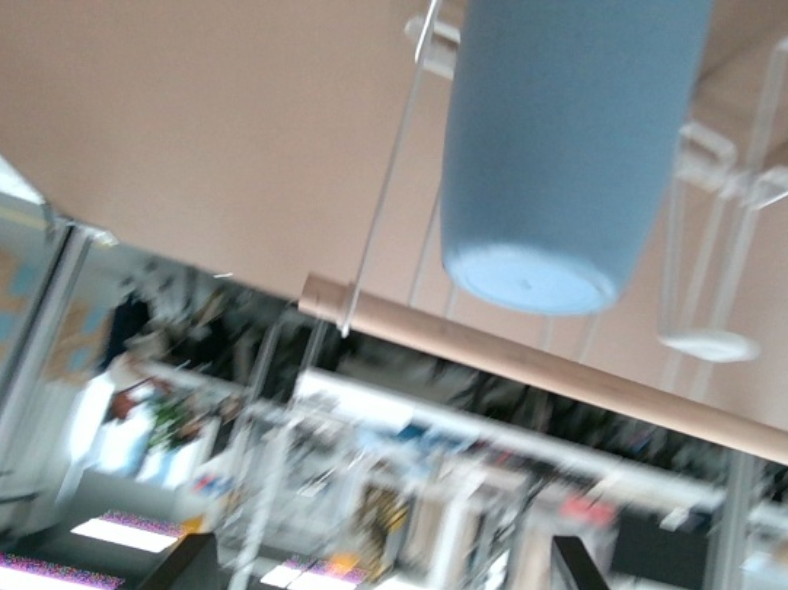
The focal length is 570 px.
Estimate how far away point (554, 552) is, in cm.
14.9
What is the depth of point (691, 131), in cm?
31.1
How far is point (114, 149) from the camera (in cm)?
53.2
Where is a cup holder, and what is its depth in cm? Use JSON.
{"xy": [707, 344], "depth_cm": 18.2}
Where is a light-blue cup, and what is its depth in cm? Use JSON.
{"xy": [570, 147], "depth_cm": 13.8}
